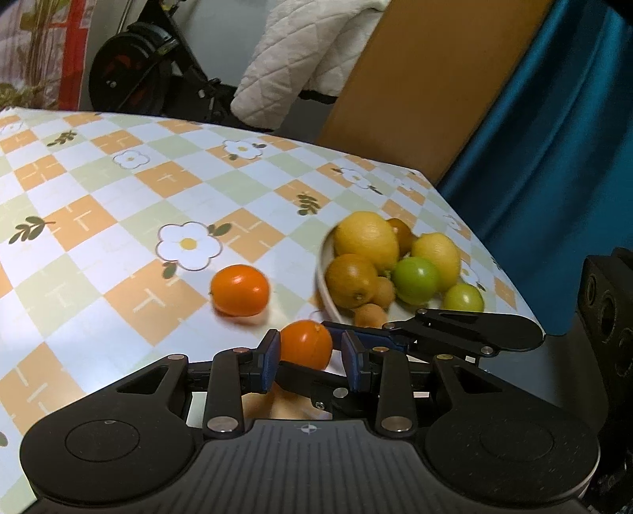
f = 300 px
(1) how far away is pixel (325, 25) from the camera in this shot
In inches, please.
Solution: About 21.7 inches.
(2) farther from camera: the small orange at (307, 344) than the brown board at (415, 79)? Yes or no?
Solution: No.
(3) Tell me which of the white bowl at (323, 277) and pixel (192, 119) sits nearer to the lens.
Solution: The white bowl at (323, 277).
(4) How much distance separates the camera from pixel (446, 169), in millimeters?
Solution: About 643 millimeters.
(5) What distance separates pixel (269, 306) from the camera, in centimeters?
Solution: About 22.3 centimeters.
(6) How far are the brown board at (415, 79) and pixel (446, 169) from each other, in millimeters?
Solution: About 235 millimeters.
